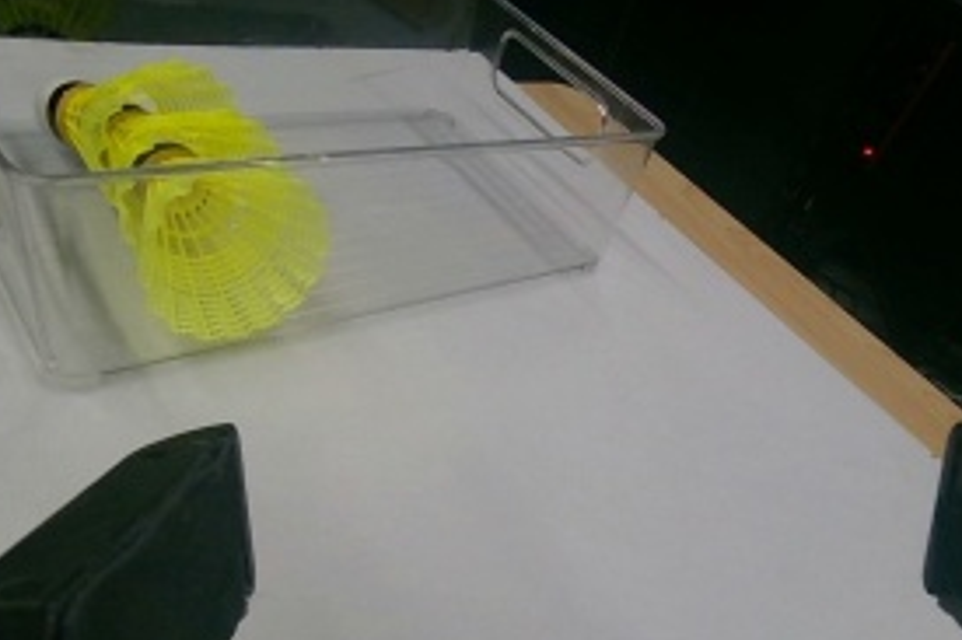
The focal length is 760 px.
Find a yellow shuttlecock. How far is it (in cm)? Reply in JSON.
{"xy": [225, 232], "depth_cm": 22.9}
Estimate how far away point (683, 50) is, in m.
1.41
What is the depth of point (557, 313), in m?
0.35
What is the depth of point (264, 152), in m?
0.27
